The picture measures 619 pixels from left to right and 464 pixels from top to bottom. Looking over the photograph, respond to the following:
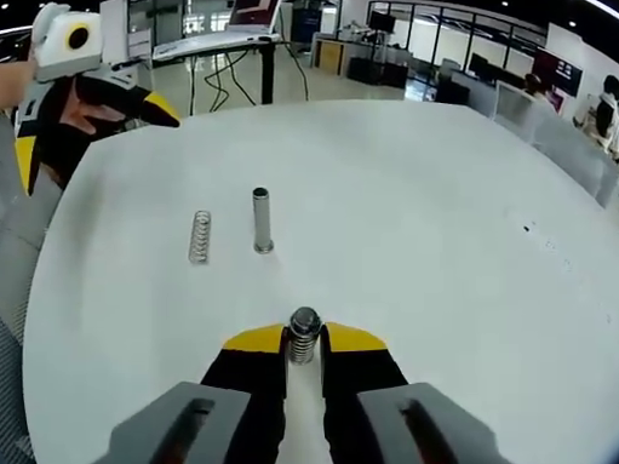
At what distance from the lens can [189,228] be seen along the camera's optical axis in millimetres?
221

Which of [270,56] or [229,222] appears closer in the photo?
[229,222]

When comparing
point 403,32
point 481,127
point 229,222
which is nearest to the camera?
point 229,222

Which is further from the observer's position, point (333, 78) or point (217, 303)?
point (333, 78)

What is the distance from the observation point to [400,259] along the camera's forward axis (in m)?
0.215

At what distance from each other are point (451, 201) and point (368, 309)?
0.198 meters

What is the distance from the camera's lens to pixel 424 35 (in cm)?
383.3

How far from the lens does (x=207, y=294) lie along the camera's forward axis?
0.174 meters

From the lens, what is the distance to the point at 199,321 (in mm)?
158

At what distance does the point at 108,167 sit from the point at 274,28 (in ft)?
1.349

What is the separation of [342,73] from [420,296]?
4.957 meters

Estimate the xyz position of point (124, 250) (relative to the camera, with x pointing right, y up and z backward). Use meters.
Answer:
(-0.170, -0.020, -0.192)

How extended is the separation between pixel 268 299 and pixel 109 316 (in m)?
0.128

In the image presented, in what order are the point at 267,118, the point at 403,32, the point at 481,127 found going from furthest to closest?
1. the point at 403,32
2. the point at 481,127
3. the point at 267,118

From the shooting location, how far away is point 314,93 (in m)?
3.171

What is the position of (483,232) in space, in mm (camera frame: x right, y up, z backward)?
(206, -3, -252)

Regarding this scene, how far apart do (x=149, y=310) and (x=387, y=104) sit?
668 mm

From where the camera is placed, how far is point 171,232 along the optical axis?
21.5 cm

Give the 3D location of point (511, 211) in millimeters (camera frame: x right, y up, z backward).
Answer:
(300, 24, -292)

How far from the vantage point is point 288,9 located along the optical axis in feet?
12.763

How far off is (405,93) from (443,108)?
391.4 centimetres

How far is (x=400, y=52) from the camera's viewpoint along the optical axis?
3.841 meters

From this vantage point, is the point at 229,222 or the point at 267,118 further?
the point at 267,118
